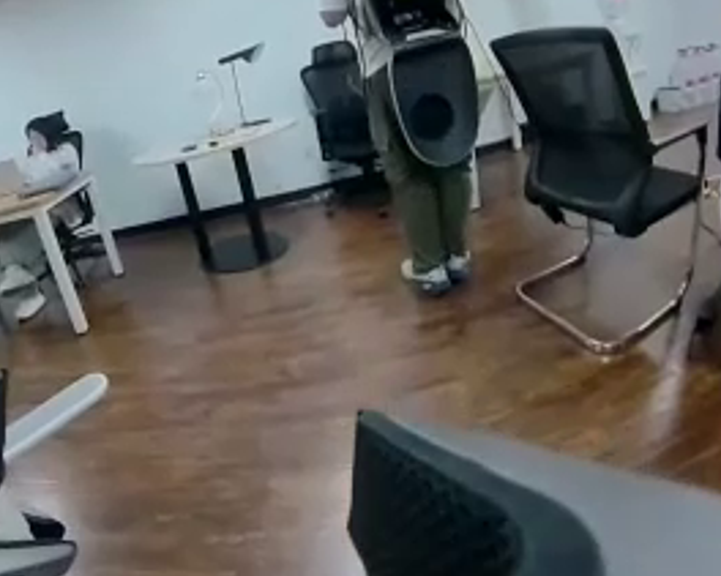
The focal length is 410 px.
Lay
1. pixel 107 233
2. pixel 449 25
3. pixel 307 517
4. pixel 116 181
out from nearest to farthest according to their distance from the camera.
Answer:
1. pixel 307 517
2. pixel 449 25
3. pixel 107 233
4. pixel 116 181

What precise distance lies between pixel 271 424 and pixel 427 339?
2.036 ft

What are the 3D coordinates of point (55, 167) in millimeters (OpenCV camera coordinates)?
(-1653, -627, 1792)

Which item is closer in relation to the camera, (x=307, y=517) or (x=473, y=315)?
(x=307, y=517)

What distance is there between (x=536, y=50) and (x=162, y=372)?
1655 mm

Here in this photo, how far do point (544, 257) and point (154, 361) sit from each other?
171.8 cm

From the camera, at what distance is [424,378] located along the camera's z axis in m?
1.423

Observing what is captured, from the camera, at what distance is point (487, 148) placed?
3.408 meters

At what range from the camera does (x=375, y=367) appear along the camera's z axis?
1.483 m

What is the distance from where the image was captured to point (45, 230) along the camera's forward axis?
1.442 meters

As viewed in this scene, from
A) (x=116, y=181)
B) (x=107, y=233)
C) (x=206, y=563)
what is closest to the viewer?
(x=206, y=563)

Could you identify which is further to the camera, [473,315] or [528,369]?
[473,315]

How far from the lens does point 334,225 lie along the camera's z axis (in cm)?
262.7

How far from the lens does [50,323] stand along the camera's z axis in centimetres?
180.1

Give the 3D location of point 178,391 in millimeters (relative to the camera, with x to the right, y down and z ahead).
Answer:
(-607, 394, 1394)

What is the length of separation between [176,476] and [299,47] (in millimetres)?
2660

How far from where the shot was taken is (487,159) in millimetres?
3322

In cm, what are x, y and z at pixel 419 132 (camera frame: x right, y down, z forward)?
(23.2, -53.6, 148.7)

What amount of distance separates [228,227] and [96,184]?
1.103 meters

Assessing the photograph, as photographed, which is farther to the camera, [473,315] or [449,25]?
[473,315]

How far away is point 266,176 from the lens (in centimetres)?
295.0

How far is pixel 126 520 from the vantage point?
3.093 ft

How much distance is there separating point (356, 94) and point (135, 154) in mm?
1661
